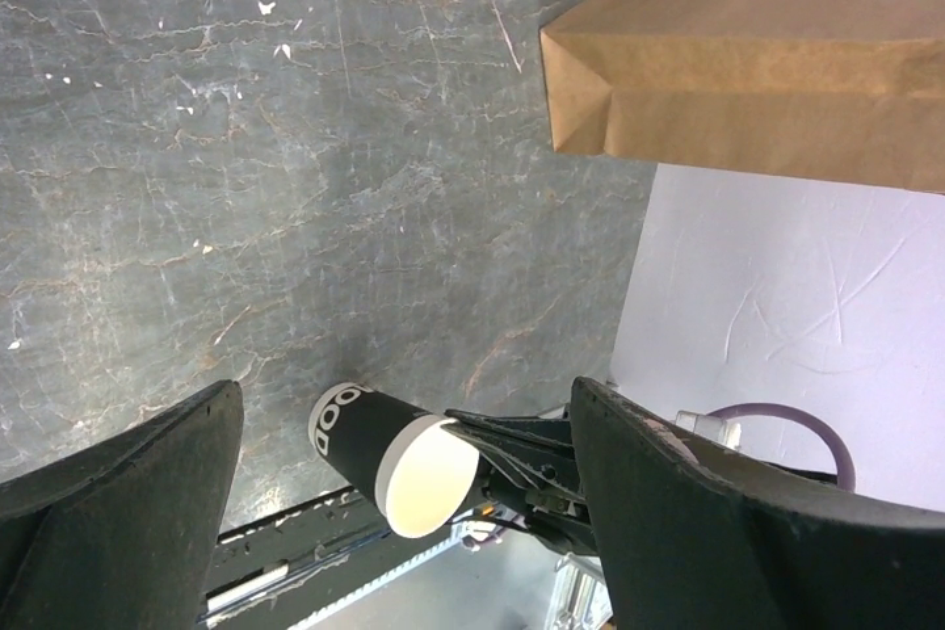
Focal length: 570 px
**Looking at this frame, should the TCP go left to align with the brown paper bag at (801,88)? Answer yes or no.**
no

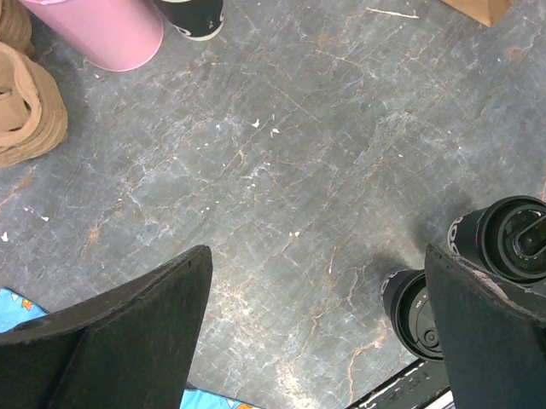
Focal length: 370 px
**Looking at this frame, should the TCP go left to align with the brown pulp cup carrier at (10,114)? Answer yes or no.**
yes

